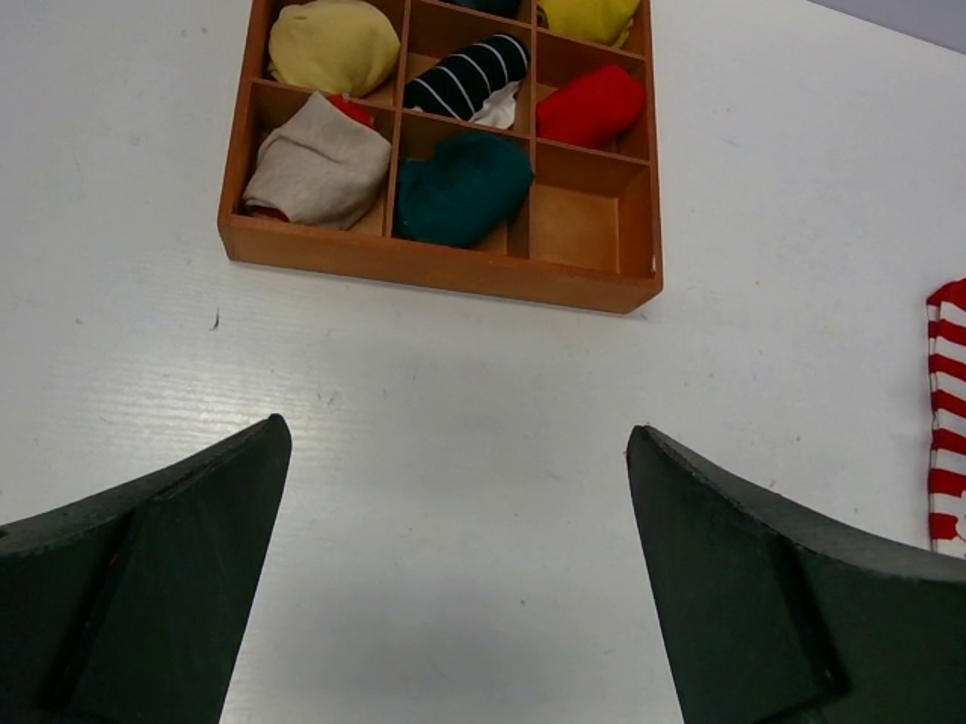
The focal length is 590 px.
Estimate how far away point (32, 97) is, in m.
0.34
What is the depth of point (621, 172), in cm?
39.8
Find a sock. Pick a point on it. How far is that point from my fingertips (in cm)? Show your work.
Where the fingertips would meet: at (457, 436), depth ~ 14.9 cm
Sock: at (598, 104), depth ~ 39.0 cm
Ahead = object depth - fingertip depth = 39.0 - 14.9 = 24.1 cm
Right of the fingertips ~ 8.4 cm
Down from the fingertips ~ -19.1 cm
Distance = sqrt(ahead**2 + right**2 + down**2) = sqrt(24.1**2 + 8.4**2 + (-19.1)**2) = 31.9 cm
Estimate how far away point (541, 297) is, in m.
0.39
